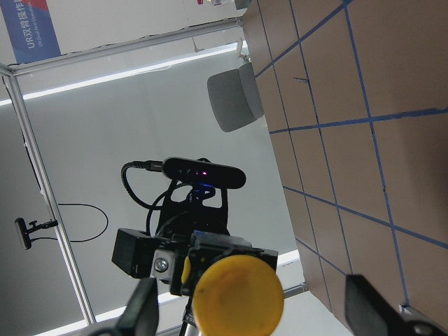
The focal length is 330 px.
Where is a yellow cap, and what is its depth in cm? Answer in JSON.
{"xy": [239, 293], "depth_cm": 14.0}
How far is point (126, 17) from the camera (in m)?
2.299
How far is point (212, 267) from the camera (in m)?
0.143
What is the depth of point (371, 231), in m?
0.805
